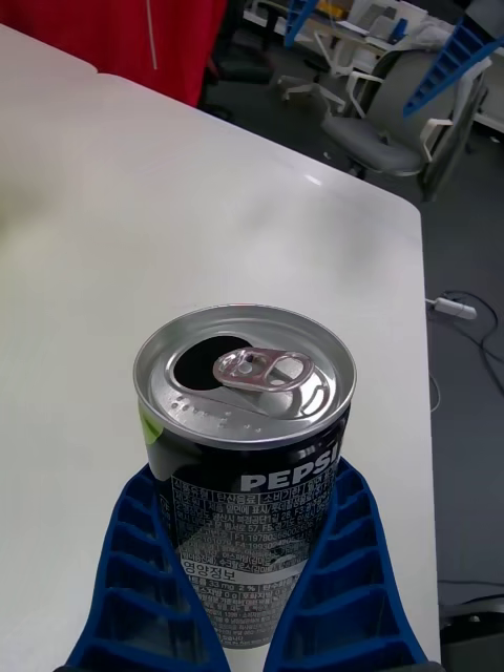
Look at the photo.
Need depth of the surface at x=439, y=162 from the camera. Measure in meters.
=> 2.16 metres
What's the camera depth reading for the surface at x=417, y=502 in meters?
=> 0.31 metres
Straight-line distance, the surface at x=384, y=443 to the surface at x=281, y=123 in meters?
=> 3.26 metres
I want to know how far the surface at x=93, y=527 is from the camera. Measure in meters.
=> 0.23 metres
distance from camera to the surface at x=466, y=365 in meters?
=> 1.79 metres
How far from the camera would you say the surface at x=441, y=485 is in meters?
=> 1.34 metres
